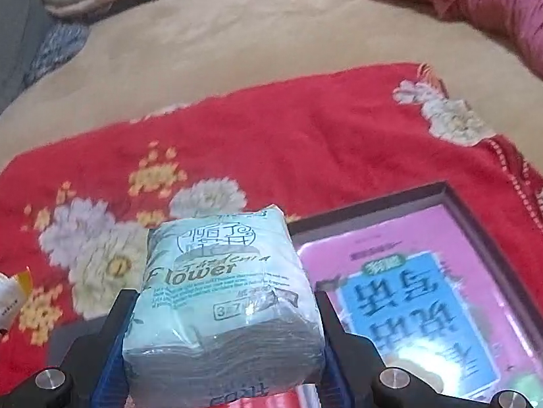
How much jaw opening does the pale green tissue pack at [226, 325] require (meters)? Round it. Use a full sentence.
Measured across, the pale green tissue pack at [226, 325] comes to 0.05 meters.

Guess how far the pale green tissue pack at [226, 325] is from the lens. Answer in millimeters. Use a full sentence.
From the lens, the pale green tissue pack at [226, 325] is about 94 millimeters away.

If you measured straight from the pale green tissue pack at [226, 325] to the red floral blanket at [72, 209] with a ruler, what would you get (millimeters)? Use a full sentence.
The real-world distance between the pale green tissue pack at [226, 325] and the red floral blanket at [72, 209] is approximately 605 millimeters.

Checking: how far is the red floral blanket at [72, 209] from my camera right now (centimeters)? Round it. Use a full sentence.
From the lens, the red floral blanket at [72, 209] is about 64 centimeters away.

